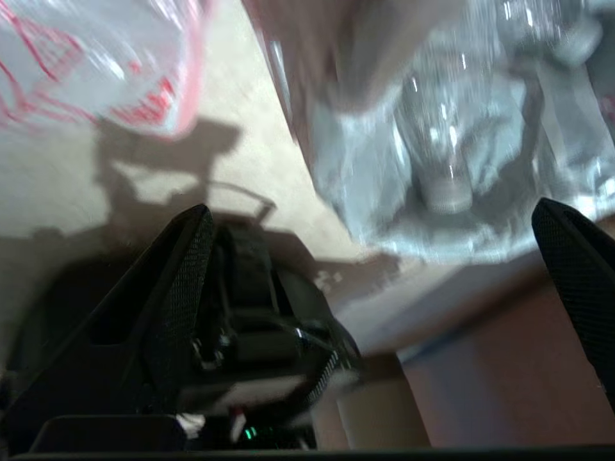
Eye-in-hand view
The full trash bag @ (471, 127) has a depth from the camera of 26.7 centimeters.
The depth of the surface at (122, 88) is 30.5 centimeters.
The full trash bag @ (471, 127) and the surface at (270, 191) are 41.6 centimeters apart.
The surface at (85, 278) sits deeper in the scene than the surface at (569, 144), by 35.0 centimeters.
